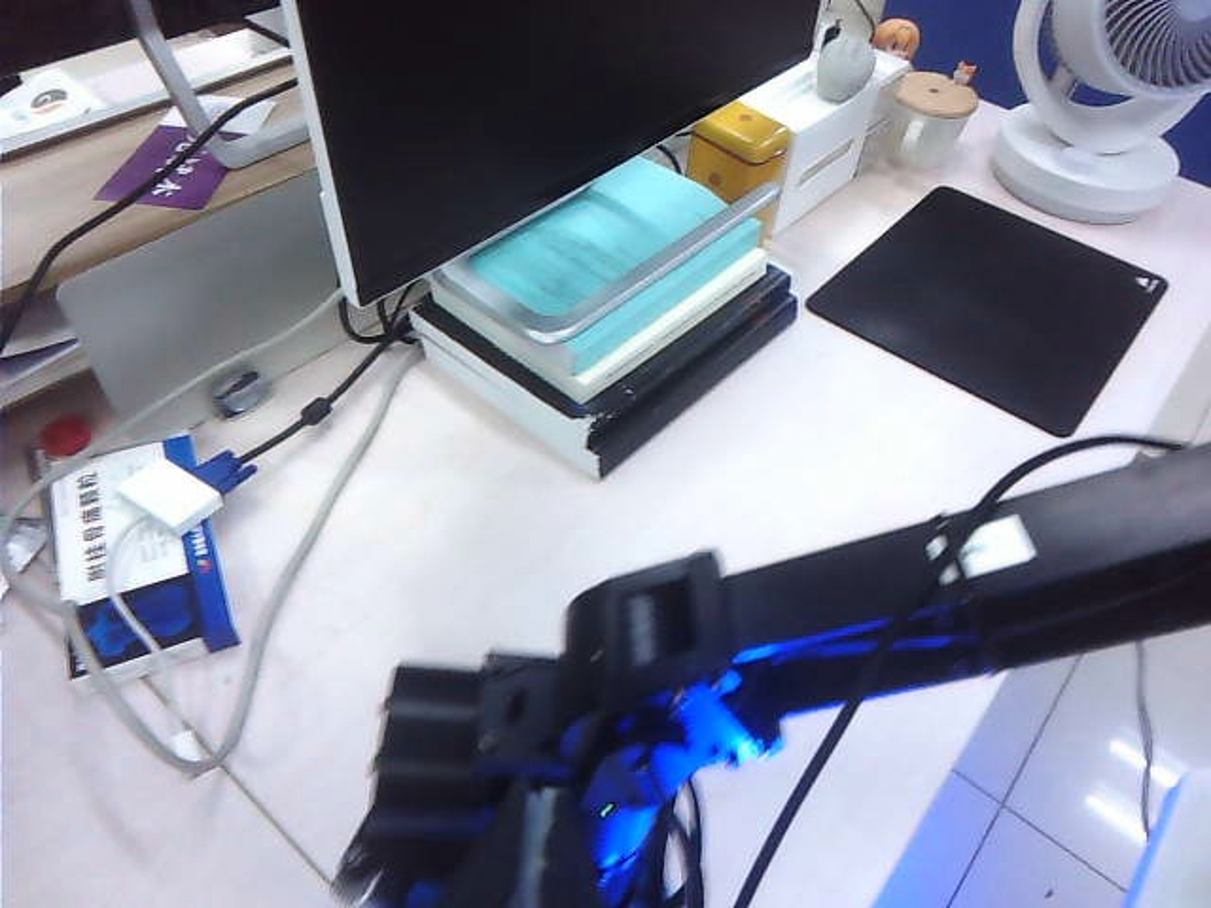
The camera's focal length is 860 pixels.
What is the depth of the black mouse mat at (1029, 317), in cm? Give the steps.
Real size ≈ 27.1 cm
Edges: (874, 240), (1120, 363)
Size in the image = sqrt((1120 - 874)^2 + (363 - 240)^2) = 275 px
Depth = focal length * real size / size in the image = 860 * 27.1 / 275 = 84.7 cm
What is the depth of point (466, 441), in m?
0.708
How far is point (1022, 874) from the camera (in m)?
1.331
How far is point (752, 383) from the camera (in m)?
0.780
